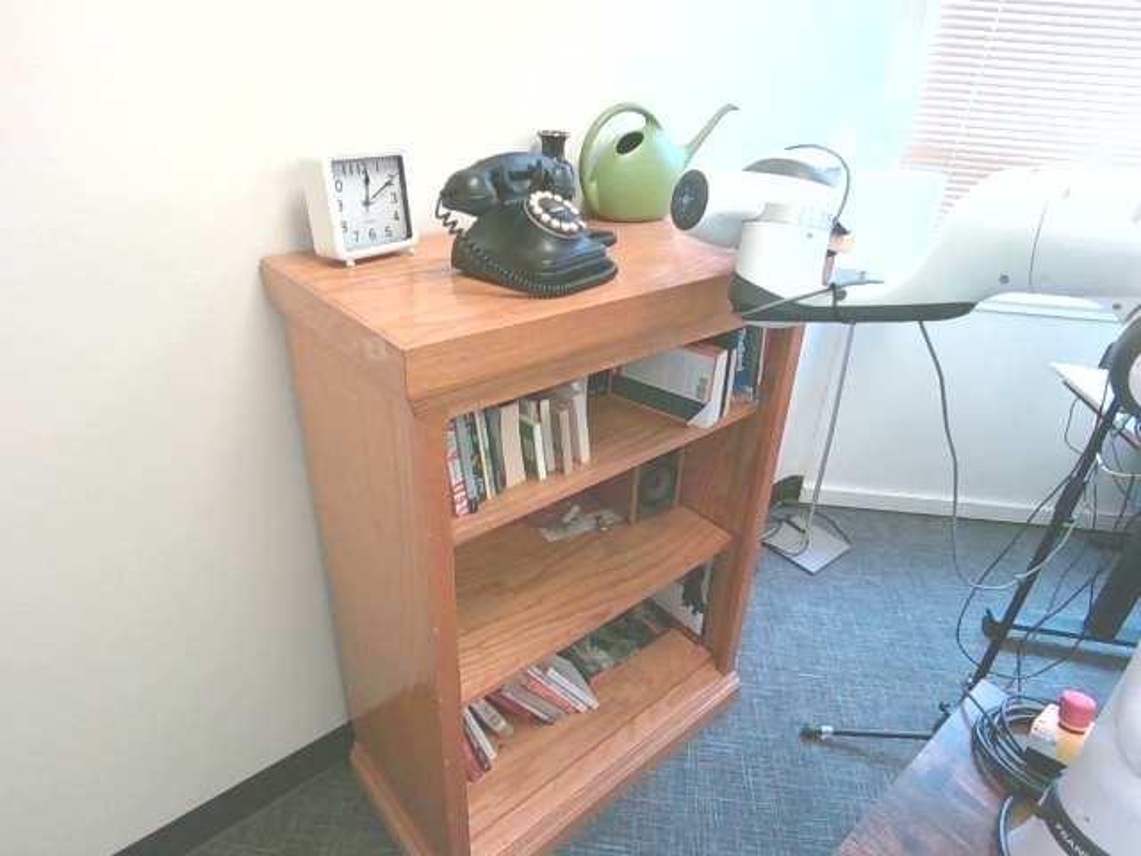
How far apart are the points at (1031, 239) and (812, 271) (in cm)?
21.2
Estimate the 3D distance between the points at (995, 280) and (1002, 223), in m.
0.051
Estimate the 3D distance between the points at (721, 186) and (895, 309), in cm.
22.7
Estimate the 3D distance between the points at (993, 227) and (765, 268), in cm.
21.9
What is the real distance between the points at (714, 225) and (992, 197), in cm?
27.5
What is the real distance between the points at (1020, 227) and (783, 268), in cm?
22.2
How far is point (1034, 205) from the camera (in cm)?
59.9
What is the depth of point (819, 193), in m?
0.750
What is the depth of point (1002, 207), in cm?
61.6
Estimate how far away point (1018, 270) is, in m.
0.622
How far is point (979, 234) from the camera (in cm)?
63.2
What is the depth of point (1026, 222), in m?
0.603
